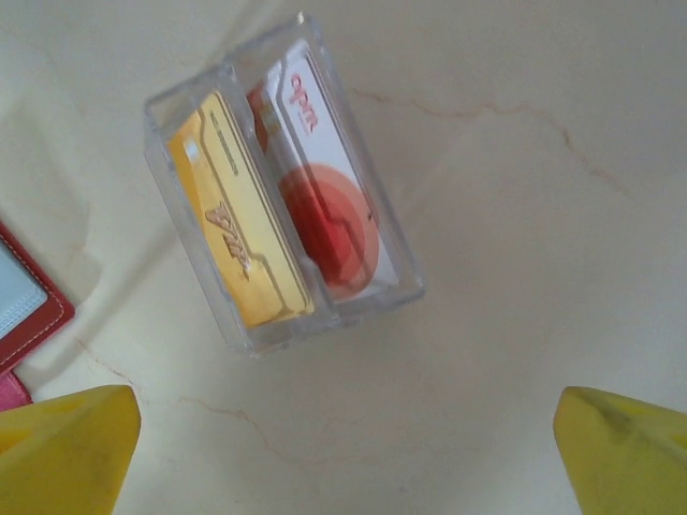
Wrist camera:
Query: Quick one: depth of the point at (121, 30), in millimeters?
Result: ~192mm
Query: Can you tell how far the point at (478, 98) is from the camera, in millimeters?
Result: ~207mm
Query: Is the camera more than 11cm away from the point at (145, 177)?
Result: yep
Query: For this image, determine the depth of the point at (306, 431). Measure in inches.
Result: ~7.9in
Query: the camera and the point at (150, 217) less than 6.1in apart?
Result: nope
